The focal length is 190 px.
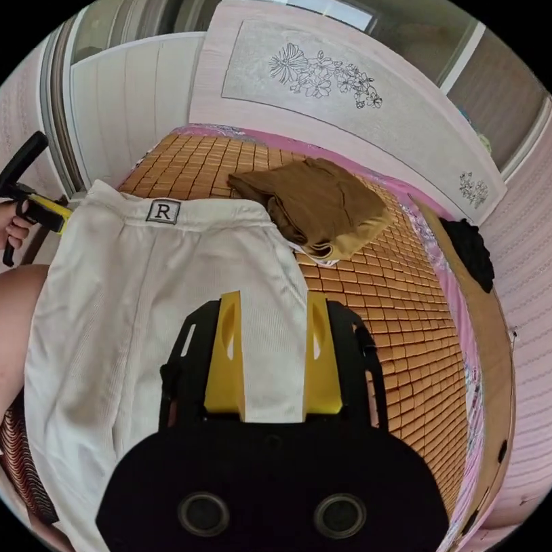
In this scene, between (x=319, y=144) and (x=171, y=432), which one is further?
(x=319, y=144)

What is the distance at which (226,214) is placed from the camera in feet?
1.036

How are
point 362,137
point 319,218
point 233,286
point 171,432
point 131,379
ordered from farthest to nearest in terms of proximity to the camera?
point 362,137
point 319,218
point 233,286
point 131,379
point 171,432

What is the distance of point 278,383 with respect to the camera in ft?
0.704

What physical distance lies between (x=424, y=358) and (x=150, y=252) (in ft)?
1.776

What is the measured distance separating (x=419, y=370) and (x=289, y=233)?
1.195 feet

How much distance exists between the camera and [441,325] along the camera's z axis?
1.210 ft

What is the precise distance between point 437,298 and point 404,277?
0.503 feet

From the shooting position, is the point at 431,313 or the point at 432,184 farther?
the point at 432,184

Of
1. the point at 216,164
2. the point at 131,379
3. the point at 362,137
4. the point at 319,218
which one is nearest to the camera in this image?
the point at 131,379

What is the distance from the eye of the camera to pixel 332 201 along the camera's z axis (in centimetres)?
38.9

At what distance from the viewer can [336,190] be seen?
1.367ft

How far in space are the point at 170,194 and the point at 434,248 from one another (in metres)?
0.853

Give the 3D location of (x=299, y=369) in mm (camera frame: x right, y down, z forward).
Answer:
(31, 121, 230)

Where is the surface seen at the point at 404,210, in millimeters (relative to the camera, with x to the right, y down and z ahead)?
(500, -266, 630)

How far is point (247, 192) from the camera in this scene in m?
0.354

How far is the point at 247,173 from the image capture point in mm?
391

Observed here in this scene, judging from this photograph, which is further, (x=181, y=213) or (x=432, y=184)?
(x=432, y=184)

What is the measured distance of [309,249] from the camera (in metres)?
0.311

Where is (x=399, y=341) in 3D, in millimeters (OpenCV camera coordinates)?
(235, 119, 302)

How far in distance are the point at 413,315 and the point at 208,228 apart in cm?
44.6

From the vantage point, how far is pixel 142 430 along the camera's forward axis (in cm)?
13.8

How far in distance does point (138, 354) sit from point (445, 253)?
990 mm
